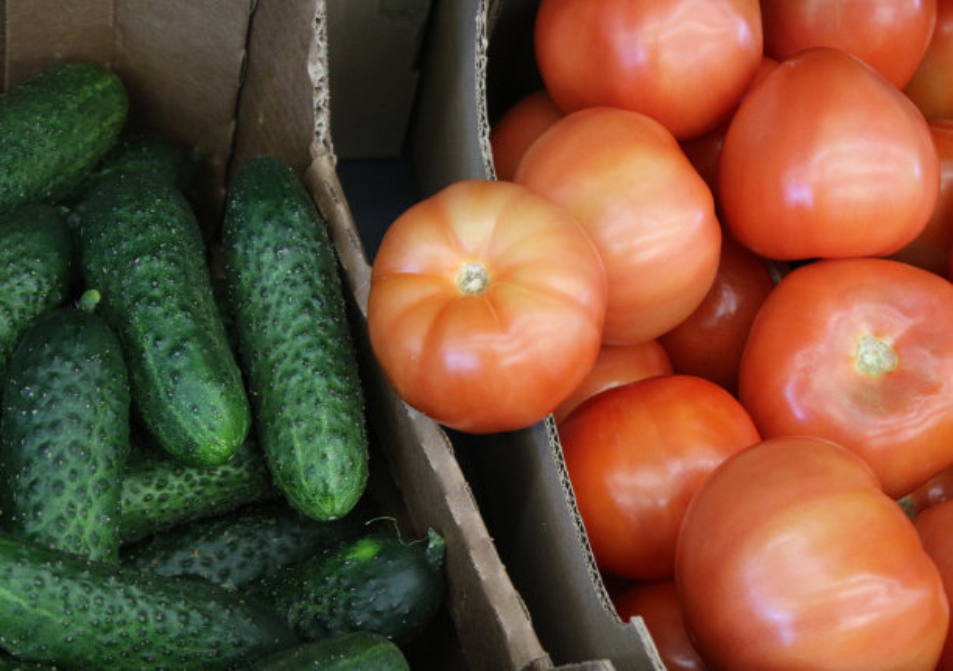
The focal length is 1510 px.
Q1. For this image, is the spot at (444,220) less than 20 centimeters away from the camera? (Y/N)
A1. N

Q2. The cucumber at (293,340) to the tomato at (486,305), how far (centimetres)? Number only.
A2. 9.4

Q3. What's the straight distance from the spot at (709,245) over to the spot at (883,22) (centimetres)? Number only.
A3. 12.1

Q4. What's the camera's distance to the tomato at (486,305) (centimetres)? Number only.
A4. 44.9

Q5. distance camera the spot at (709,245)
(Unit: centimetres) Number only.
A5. 49.7

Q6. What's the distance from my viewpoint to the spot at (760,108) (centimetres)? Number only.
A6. 50.8

